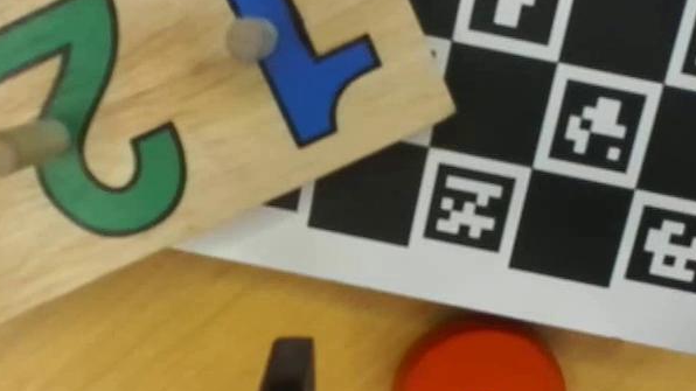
Query: Find the depth of the wooden numbered peg board near 103,117. In cm, please. Reply in plain English.
Result: From the lens, the wooden numbered peg board near 103,117 is about 15.3 centimetres away.
Query: From this vantage point, how far off is the point at 182,360 in cm? Reply in plain English.
Result: The camera depth at the point at 182,360 is 18.6 centimetres.
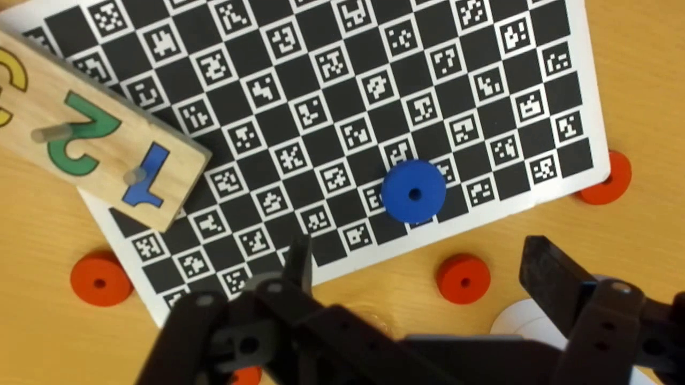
Query: Find the depth of the orange token near 463,279. In cm, please. Reply in plain English.
Result: From the lens, the orange token near 463,279 is about 27.8 centimetres away.
Query: From this vantage point, how far off is the blue token near 413,191 in cm? Reply in plain English.
Result: The camera depth at the blue token near 413,191 is 23.4 centimetres.
